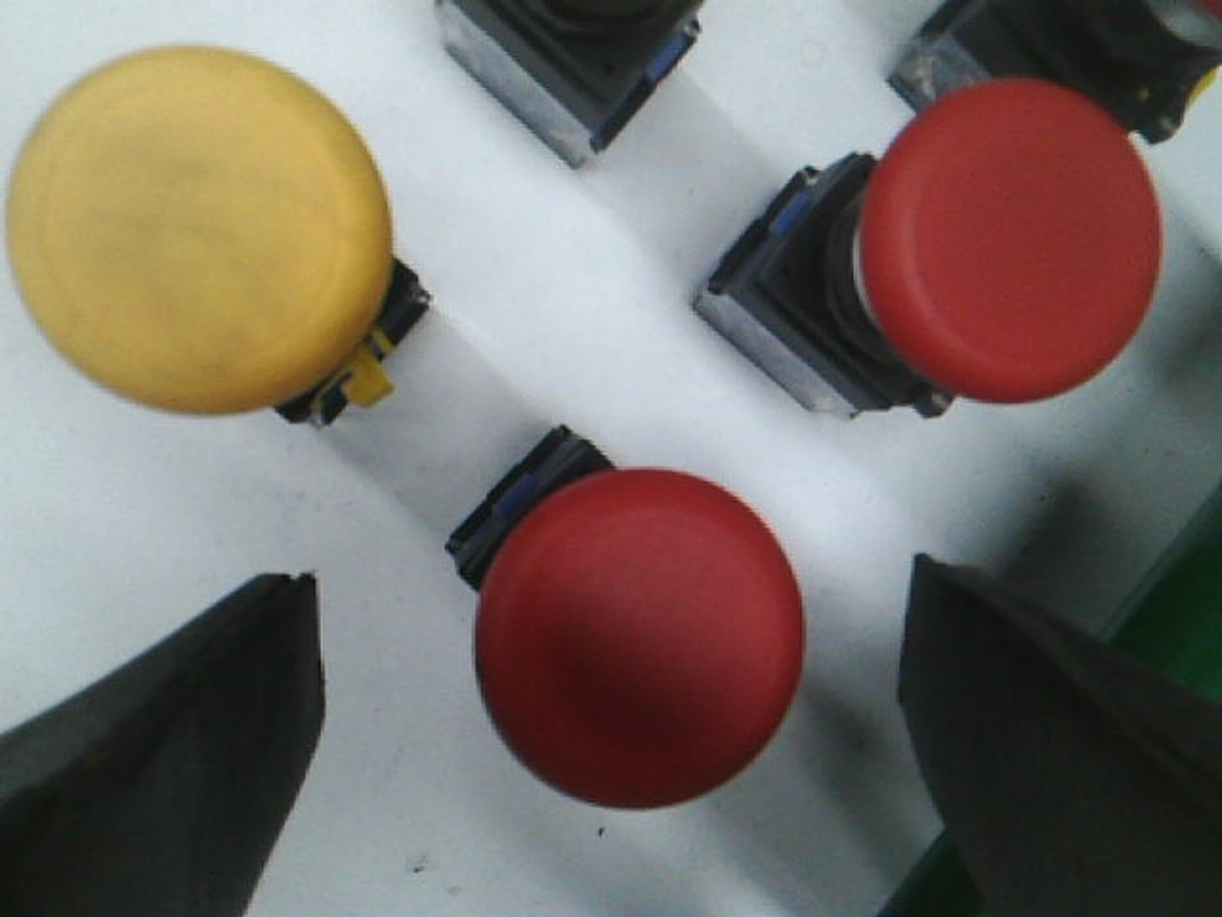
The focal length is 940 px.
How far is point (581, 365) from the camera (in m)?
0.181
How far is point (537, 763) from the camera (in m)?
0.106
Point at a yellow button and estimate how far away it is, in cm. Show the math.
Location: (201, 218)
Edge pixels: (199, 48), (199, 411)
Size in the image = 411 - 48 = 363 px
Physical size ≈ 3.7 cm
Distance = focal length · physical size / size in the image = 940 · 3.7 / 363 = 9.6 cm
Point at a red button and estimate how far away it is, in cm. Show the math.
Location: (638, 629)
Edge pixels: (639, 470), (639, 807)
Size in the image = 807 - 470 = 337 px
Physical size ≈ 3.8 cm
Distance = focal length · physical size / size in the image = 940 · 3.8 / 337 = 10.6 cm
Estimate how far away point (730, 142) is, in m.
0.185
